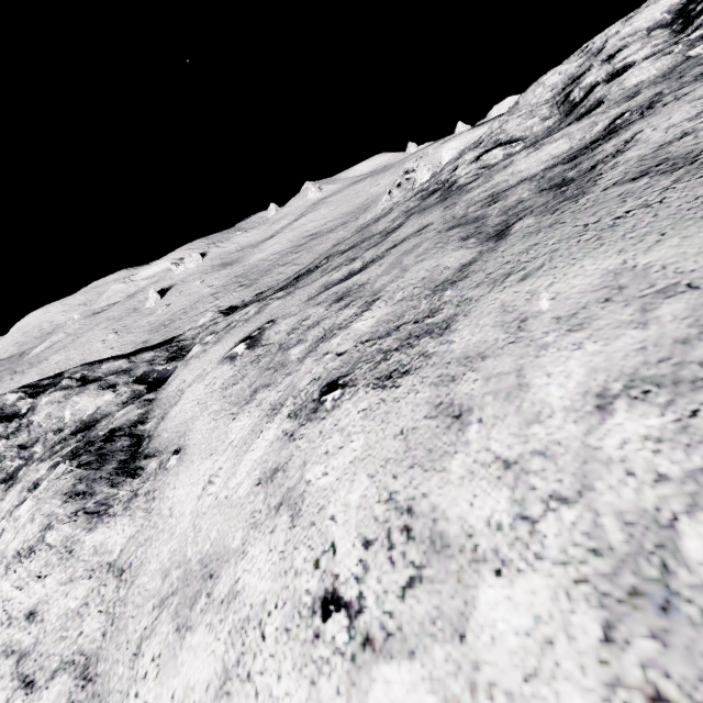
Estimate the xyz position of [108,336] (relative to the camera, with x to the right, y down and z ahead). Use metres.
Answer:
(-39.07, -2.38, 56.44)

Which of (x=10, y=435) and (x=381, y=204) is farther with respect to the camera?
(x=381, y=204)

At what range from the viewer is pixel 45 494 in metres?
3.88

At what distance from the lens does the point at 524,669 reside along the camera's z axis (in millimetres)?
1052

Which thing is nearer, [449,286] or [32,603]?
[449,286]

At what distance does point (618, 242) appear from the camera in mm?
1870

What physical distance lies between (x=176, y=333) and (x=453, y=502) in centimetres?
4670

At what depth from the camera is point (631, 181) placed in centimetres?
229

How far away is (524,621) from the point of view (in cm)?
111

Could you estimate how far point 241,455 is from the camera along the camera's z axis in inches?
108

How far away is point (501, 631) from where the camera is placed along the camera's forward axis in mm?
1133

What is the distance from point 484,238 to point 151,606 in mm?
3711

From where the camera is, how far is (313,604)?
62.6 inches

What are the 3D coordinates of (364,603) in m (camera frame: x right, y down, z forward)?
(0.05, 1.03, 1.43)

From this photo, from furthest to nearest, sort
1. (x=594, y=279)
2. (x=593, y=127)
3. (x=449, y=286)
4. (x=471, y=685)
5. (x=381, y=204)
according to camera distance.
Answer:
(x=381, y=204)
(x=593, y=127)
(x=449, y=286)
(x=594, y=279)
(x=471, y=685)

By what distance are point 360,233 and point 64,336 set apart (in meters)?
94.2

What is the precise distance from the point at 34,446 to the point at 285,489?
5.77m

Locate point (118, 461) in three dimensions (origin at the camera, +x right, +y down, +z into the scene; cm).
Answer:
(-267, 126, 402)

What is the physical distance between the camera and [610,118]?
13.2 feet

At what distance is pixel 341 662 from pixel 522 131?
824cm

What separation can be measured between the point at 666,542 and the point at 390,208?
9379 mm

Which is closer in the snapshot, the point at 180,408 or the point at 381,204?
the point at 180,408

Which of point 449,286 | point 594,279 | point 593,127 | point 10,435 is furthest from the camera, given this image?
point 10,435
